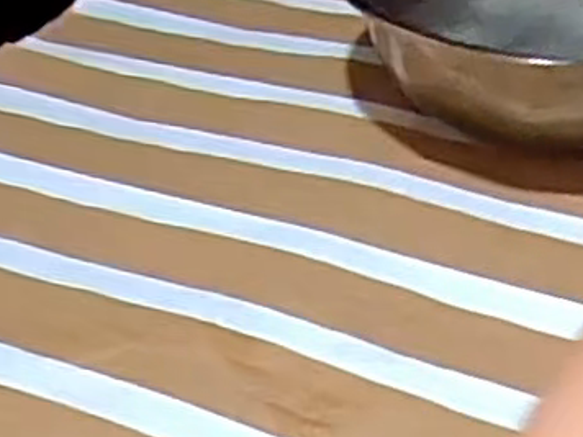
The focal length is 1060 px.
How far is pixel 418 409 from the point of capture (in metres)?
0.55

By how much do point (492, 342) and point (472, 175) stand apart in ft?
0.49

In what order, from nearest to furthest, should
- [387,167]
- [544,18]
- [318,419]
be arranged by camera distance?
[318,419] < [387,167] < [544,18]

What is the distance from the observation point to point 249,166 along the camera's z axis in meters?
0.76

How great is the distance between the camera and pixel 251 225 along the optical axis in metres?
0.69

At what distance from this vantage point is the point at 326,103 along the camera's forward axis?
808 mm

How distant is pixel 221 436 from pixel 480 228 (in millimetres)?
232

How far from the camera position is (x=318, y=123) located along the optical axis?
2.616 ft

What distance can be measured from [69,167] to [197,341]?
0.775ft

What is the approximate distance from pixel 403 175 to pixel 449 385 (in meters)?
0.19

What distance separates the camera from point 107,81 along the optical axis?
2.951 feet

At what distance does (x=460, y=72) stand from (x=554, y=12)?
247 mm

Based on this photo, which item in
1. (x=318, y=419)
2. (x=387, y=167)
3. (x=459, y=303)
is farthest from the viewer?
(x=387, y=167)

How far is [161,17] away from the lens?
0.99 meters

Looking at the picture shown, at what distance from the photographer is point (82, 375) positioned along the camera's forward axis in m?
0.59

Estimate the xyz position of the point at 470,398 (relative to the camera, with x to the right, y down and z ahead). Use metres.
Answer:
(0.094, 0.095, 0.555)

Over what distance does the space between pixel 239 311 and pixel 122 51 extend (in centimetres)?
39.3

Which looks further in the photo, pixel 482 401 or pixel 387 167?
pixel 387 167

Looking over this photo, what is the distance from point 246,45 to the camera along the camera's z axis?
36.75 inches

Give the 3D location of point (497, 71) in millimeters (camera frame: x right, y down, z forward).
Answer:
(128, -92, 653)

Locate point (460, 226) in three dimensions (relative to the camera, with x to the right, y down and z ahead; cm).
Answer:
(11.0, 0.5, 68.5)

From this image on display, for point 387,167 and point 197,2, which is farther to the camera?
point 197,2
